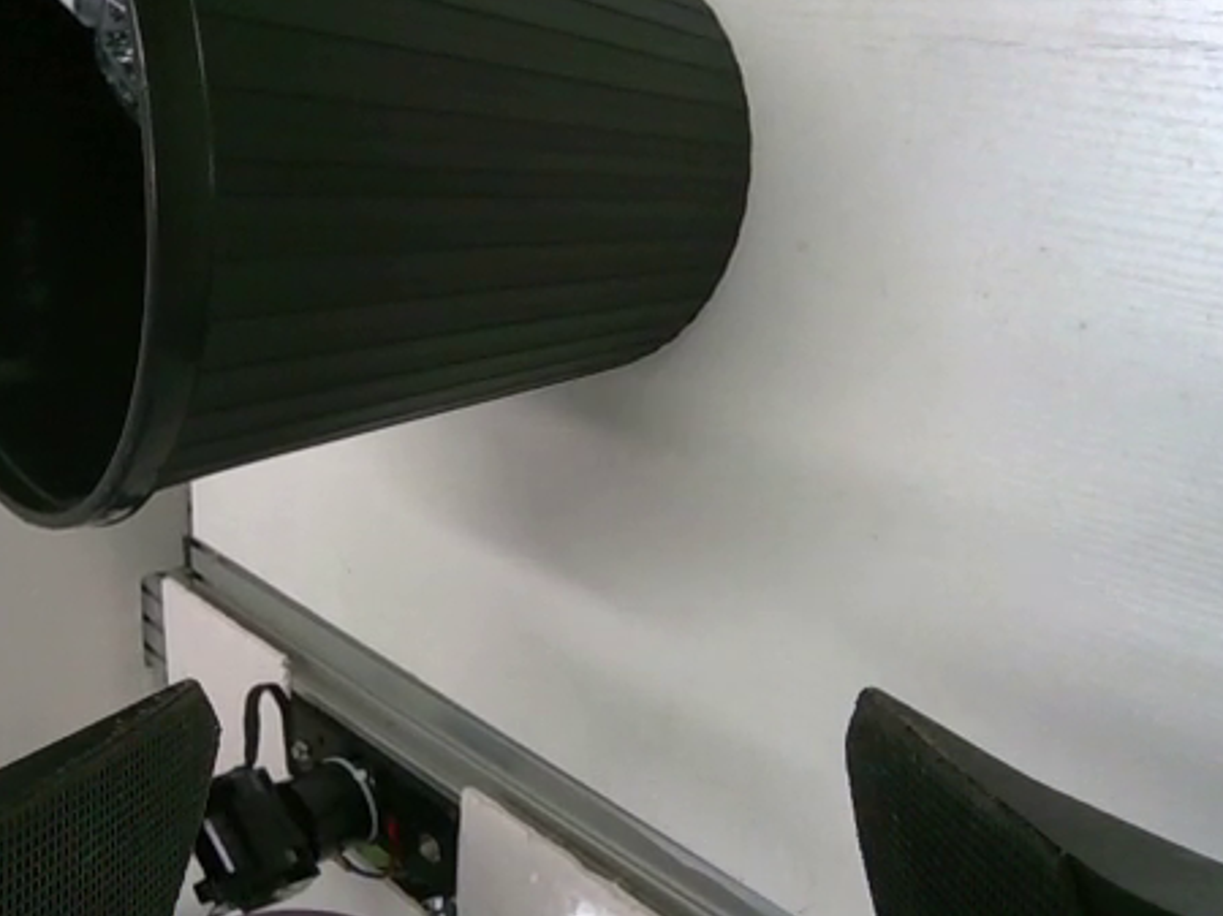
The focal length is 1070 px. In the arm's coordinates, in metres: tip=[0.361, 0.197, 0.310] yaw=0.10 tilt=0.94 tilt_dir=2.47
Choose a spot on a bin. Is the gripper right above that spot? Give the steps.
Bin: pixel (438, 180)
Going straight down, the gripper lands at: (1178, 452)
Error right in the picture: about -0.168 m
Error up in the picture: about 0.082 m
Picture right, in the arm's axes = (cos(yaw), sin(yaw)) = (cos(0.10), sin(0.10)) = (0.995, 0.100)
Picture up, in the arm's axes = (-sin(yaw), cos(yaw)) = (-0.100, 0.995)
Move = error right * picture right + error up * picture up = -0.168 * (0.995, 0.100) + 0.082 * (-0.100, 0.995) = (-0.175, 0.065) m
New position = tip + move = (0.361, 0.197) + (-0.175, 0.065) = (0.186, 0.262) m
Distance to move = sqrt((-0.175)^2 + 0.065^2) = 0.187 m
Lined up (within 0.02 m)? 0.187 >= 0.02, so no
